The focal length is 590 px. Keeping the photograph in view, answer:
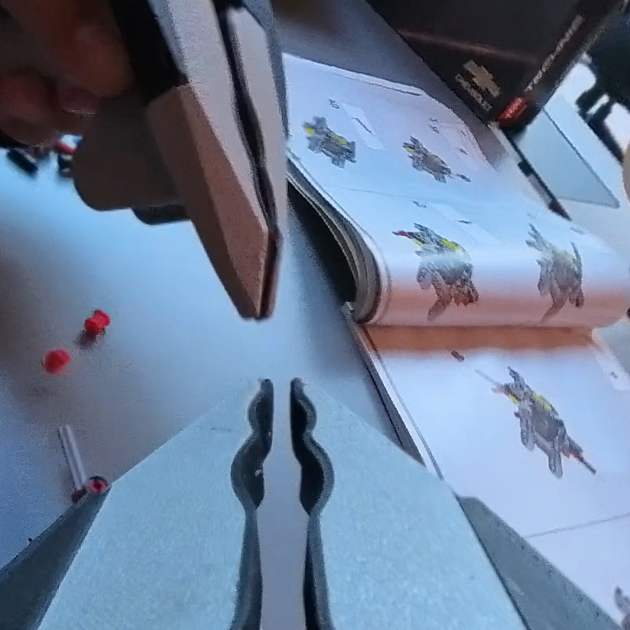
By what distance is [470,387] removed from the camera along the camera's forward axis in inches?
12.00

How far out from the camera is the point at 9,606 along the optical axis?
0.07 meters

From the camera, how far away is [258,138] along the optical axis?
0.20 meters

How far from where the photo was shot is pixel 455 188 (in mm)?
436

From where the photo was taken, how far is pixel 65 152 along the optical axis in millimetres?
301

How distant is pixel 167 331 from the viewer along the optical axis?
253 mm

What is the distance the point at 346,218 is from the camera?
1.030ft
